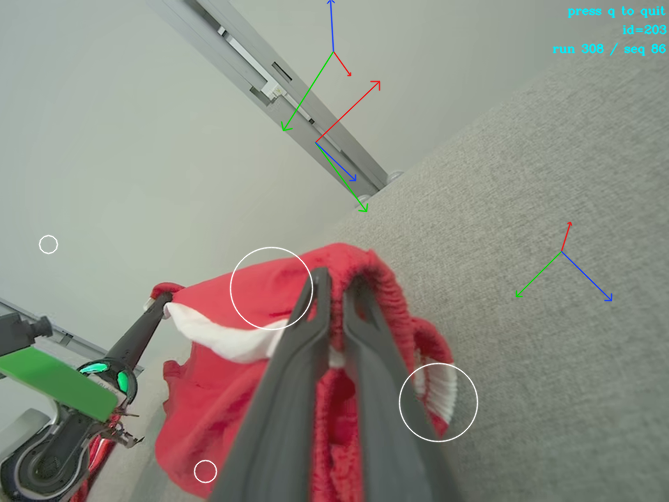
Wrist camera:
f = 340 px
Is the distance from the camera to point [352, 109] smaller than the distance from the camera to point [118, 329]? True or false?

true

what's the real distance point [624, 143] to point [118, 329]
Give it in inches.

approximately 44.5 inches

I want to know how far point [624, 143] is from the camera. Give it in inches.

approximately 5.9 inches

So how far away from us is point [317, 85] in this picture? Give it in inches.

approximately 20.6 inches

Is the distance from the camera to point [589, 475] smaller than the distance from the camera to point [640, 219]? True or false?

true

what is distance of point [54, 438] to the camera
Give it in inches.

approximately 9.0 inches

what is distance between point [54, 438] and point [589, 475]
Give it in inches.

approximately 12.1 inches

